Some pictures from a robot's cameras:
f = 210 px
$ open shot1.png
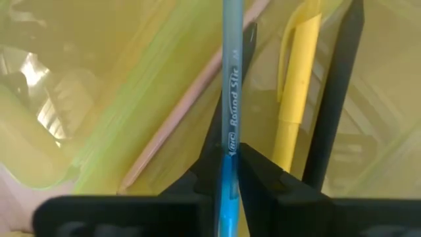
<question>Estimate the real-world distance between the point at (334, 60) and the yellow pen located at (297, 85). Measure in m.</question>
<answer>about 0.022 metres</answer>
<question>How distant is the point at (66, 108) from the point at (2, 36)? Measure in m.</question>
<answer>about 0.065 metres</answer>
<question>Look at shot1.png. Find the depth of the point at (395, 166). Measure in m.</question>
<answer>about 0.109 metres</answer>
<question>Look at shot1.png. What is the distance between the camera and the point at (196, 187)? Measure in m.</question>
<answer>about 0.061 metres</answer>
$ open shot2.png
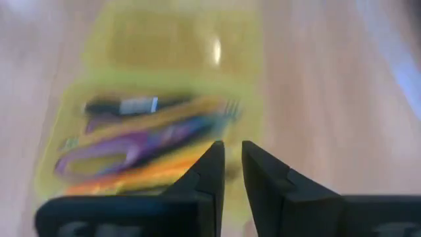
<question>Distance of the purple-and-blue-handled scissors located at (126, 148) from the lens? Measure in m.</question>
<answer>about 0.230 metres</answer>
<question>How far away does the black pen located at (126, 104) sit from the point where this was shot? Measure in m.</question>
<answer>about 0.250 metres</answer>
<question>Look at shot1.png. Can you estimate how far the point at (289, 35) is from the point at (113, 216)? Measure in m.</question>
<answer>about 0.114 metres</answer>
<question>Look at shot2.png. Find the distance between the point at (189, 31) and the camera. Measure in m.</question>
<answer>about 0.287 metres</answer>
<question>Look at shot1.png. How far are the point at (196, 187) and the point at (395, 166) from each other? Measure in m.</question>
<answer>about 0.112 metres</answer>
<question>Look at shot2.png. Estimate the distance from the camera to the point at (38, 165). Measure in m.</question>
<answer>about 0.229 metres</answer>
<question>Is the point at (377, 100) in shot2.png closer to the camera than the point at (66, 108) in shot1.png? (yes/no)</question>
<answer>no</answer>
